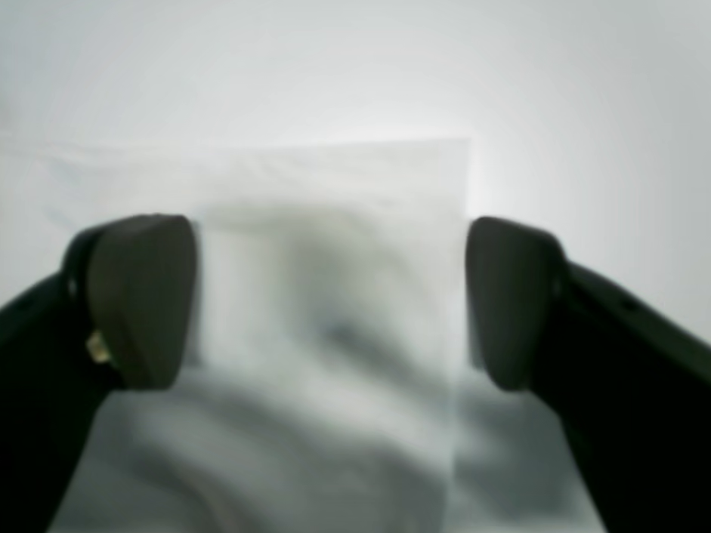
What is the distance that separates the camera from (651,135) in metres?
0.12

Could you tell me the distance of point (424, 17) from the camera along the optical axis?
0.12 m

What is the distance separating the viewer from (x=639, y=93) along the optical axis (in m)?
0.12

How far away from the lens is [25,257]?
0.434ft

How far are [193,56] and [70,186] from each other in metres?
0.06

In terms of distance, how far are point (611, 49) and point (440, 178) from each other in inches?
2.28

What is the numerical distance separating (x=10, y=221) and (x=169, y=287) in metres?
0.09

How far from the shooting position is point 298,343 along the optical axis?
0.13 metres

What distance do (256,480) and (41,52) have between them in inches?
6.00

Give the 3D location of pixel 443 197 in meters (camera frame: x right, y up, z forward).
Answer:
(0.026, 0.021, 0.125)

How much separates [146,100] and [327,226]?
0.07 metres

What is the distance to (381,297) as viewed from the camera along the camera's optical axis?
0.417 ft

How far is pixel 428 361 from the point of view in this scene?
0.13 meters

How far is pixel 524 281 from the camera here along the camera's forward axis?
78 mm

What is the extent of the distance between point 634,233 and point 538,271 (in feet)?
0.24

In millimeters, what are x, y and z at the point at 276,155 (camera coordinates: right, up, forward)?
(-24, 34, 126)

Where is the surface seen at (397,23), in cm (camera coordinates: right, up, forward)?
(1.2, 7.0, 12.1)

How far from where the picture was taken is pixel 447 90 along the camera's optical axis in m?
0.12
